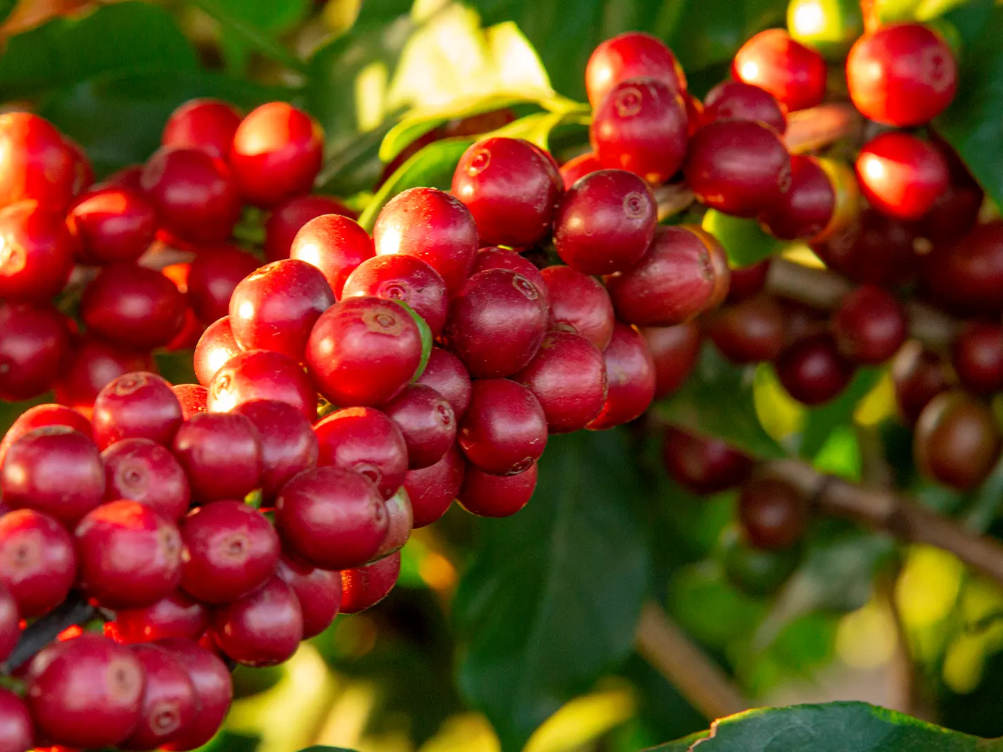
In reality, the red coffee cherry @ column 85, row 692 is 0.014 m wide.
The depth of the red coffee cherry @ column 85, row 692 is 0.225 m.
